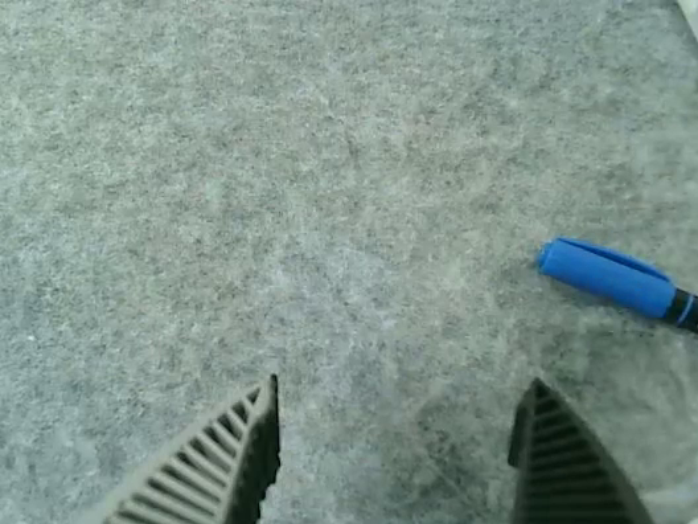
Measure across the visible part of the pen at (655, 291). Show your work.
Real span ≈ 1.4 cm
Edge pixels: (646, 316), (663, 273)
Apparent span = sqrt((663 - 646)^2 + (316 - 273)^2) = 46 px
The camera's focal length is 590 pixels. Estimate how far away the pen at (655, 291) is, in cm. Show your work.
Distance = focal length * real span / apparent span = 590 * 1.4 / 46 = 18.0 cm
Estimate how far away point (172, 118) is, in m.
0.22
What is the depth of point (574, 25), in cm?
21.7
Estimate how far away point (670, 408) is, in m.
0.17
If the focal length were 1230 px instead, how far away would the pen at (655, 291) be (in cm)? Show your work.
Distance = focal length * real span / apparent span = 1230 * 1.4 / 46 = 37.4 cm
